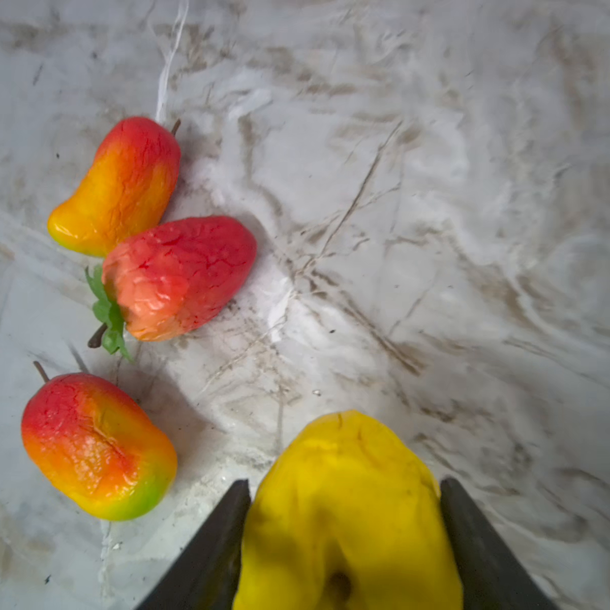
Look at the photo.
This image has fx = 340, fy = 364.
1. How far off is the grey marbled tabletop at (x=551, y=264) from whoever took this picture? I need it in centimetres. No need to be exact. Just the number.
18
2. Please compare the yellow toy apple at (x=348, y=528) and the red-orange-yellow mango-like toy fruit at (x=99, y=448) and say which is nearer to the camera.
yellow toy apple
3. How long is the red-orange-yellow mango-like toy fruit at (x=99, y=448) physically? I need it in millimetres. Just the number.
76
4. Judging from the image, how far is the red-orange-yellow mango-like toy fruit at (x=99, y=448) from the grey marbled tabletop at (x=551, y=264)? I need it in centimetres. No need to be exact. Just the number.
23
